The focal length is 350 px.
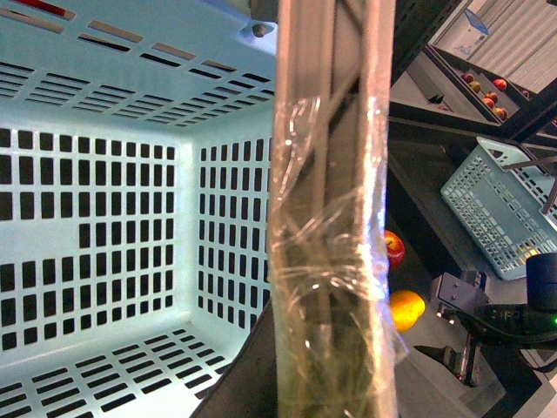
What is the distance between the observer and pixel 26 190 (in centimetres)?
26.8

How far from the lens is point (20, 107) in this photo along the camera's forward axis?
0.827 ft

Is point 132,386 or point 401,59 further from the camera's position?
point 401,59

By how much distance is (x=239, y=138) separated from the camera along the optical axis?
11.82 inches

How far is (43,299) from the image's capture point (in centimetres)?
27.9

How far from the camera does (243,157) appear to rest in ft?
0.990

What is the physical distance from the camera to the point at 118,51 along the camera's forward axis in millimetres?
185

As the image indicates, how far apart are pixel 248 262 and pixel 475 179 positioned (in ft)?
2.956

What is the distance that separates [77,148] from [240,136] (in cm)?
13.7

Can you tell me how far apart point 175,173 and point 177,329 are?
15.5cm

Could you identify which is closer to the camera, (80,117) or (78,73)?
(78,73)

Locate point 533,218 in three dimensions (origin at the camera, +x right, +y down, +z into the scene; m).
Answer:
(0.636, 0.011, 0.859)

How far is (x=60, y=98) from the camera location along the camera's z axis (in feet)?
0.832

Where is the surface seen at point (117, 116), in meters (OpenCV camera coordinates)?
(-0.141, -0.086, 0.304)

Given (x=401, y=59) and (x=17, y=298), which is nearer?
(x=17, y=298)

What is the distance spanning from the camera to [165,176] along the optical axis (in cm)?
34.3

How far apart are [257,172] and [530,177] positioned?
1030 mm
